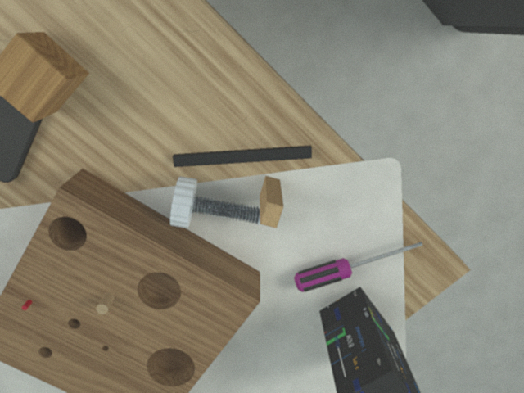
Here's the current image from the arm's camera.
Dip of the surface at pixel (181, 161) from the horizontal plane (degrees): 0°
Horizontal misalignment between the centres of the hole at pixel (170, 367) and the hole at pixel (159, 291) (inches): 3 inches
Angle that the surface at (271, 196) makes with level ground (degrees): 90°
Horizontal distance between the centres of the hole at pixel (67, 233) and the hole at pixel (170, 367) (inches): 5 inches
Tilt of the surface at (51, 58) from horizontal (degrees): 89°
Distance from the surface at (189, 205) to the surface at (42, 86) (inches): 5 inches
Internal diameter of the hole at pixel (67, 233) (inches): 1 inch
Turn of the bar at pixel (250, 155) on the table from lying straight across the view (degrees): 4°
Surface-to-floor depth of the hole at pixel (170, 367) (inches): 1 inch
